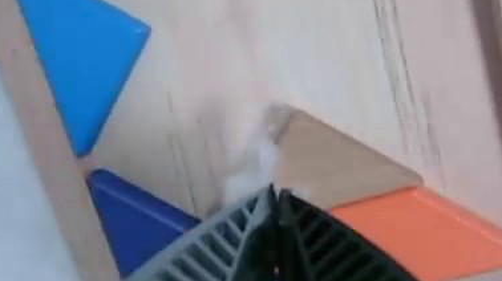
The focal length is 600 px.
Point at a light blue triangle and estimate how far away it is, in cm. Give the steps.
Position in the image: (88, 43)
Opposite edges: (38, 56), (136, 20)
Apparent size = sqrt((136 - 38)**2 + (56 - 20)**2) = 104 px
True size ~ 2.2 cm
Distance = focal length * true size / apparent size = 600 * 2.2 / 104 = 12.7 cm
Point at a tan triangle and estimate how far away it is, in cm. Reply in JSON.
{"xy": [330, 168], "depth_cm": 13.6}
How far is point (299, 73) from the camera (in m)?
0.13
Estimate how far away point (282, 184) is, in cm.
13.7
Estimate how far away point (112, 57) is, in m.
0.13
